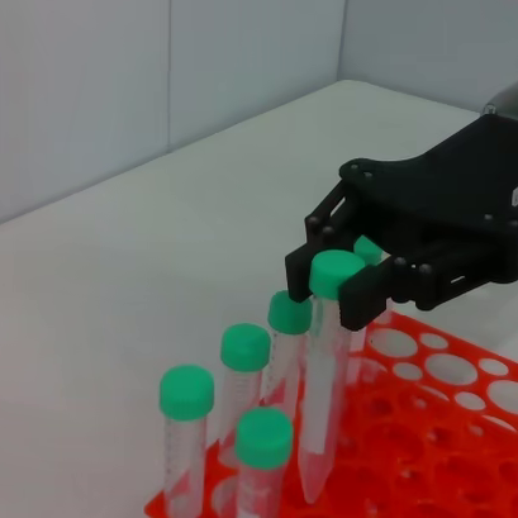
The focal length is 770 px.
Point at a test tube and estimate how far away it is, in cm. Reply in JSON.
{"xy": [265, 428], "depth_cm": 28.4}
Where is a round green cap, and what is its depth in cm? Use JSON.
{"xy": [186, 385], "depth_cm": 29.8}
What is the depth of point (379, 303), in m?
0.314
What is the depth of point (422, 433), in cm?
38.9
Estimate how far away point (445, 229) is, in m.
0.326
